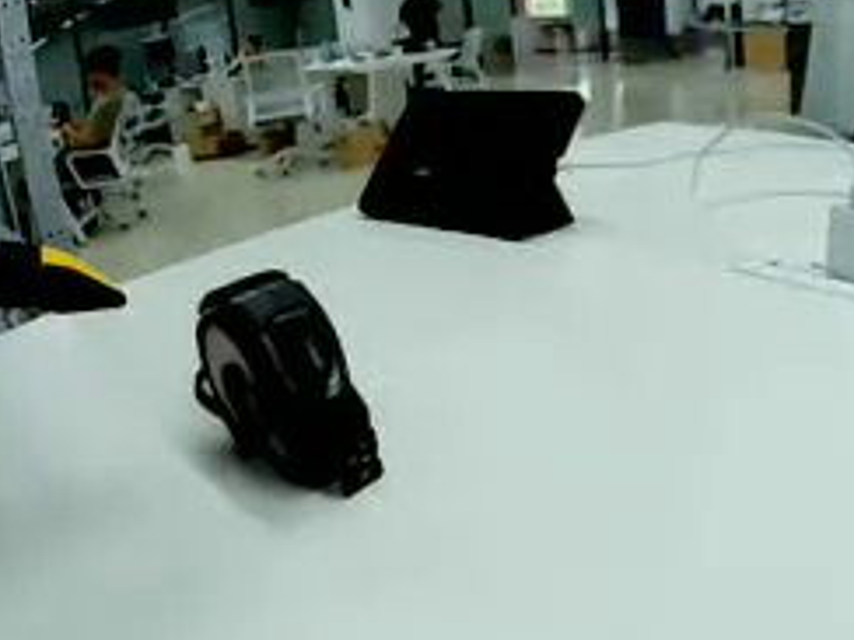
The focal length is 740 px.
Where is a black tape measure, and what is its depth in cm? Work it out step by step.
Location: (274, 382)
Endpoints: (233, 285), (315, 486)
Apparent size = √((315 - 233)² + (486 - 285)²) = 217 px
Physical size ≈ 9.7 cm
Depth = focal length × physical size / apparent size = 740 × 9.7 / 217 = 33.1 cm
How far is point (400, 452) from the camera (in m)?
0.344
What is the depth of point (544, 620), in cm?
23.7
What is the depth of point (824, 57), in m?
1.057
